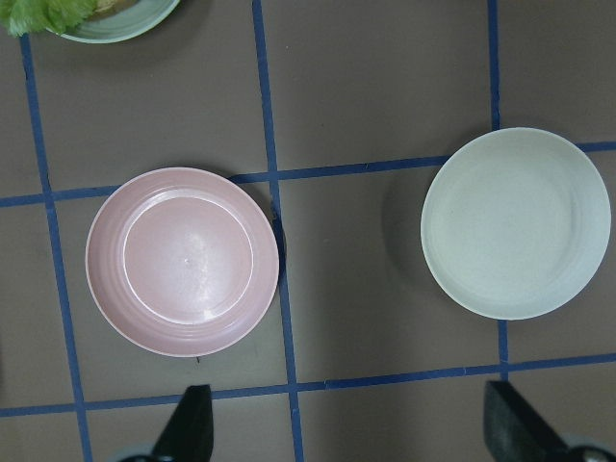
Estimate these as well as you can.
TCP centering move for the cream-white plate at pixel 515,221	right 0.210 meters, up 0.034 meters
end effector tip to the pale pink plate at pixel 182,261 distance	0.365 meters
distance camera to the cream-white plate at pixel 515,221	0.485 meters
